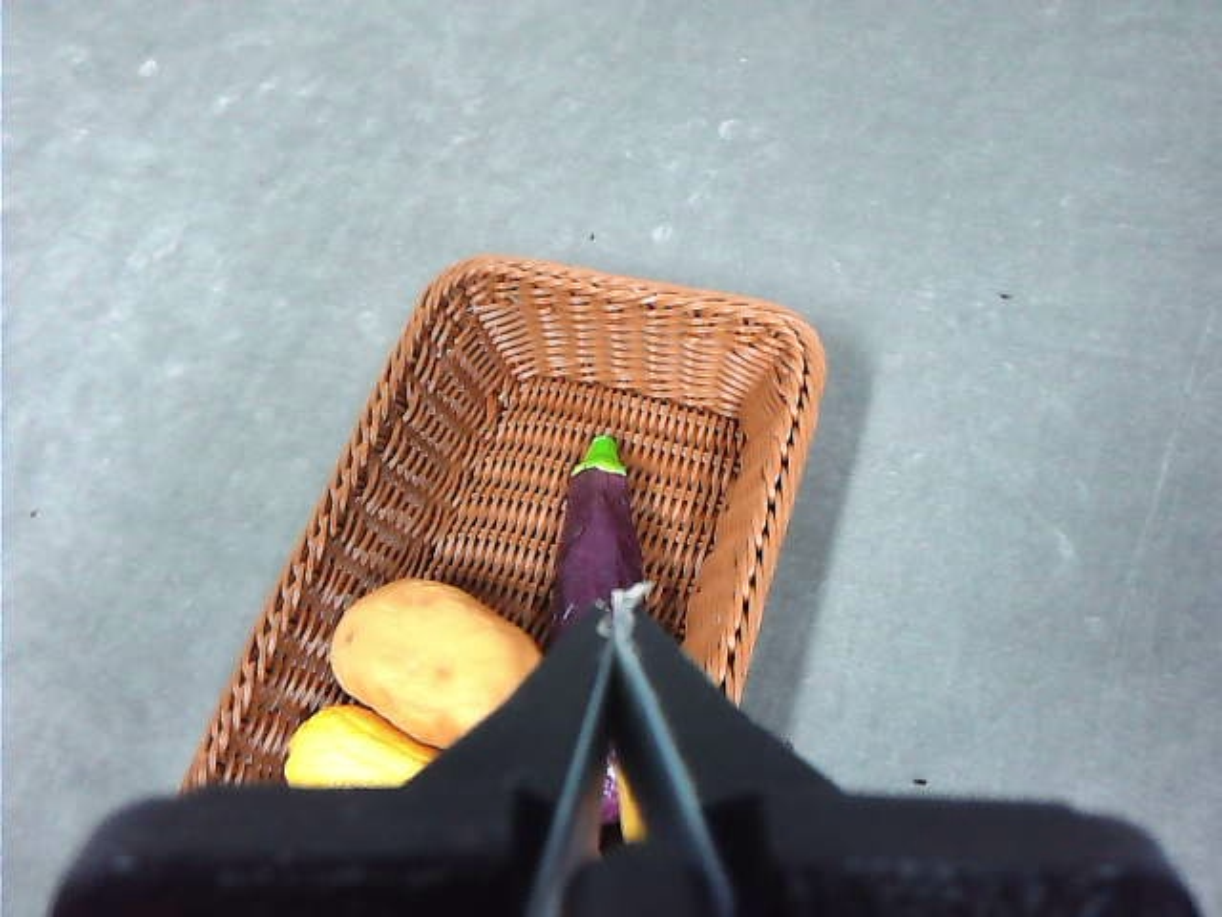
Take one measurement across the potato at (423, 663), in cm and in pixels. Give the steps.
True size ≈ 5.5 cm
Endpoints: (386, 719), (468, 597)
Size in pixels = √((468 - 386)² + (719 - 597)²) = 147 px
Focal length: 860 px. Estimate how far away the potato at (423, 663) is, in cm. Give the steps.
Distance from the camera = focal length × true size / size in pixels = 860 × 5.5 / 147 = 32.2 cm
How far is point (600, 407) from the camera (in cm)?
43.5
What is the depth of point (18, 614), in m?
0.435
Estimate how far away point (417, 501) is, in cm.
40.4
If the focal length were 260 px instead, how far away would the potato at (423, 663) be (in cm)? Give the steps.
Distance from the camera = focal length × true size / size in pixels = 260 × 5.5 / 147 = 9.7 cm
